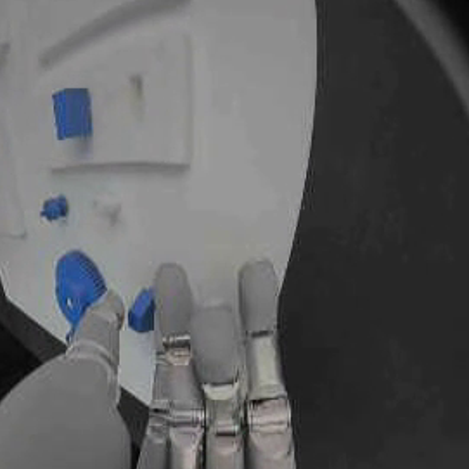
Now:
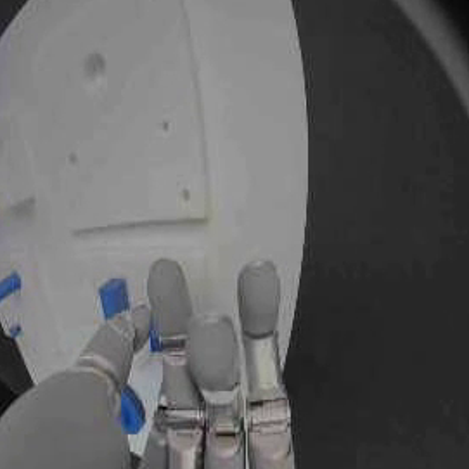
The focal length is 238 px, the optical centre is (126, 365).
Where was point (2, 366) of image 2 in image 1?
out of view
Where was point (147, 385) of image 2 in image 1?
[110, 252]
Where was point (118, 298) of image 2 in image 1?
[73, 107]
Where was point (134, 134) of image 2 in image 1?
out of view
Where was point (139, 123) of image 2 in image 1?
out of view
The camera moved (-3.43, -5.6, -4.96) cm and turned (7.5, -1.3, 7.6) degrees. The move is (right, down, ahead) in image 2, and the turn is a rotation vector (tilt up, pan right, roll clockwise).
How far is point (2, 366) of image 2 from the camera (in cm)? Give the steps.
Match in image 1: out of view, so can't triangulate
Estimated depth ≈ 53.3 cm
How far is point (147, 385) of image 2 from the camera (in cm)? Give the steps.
Match in image 1: (110, 252)
Lens distortion: too large to triangulate
Estimated depth ≈ 22.0 cm
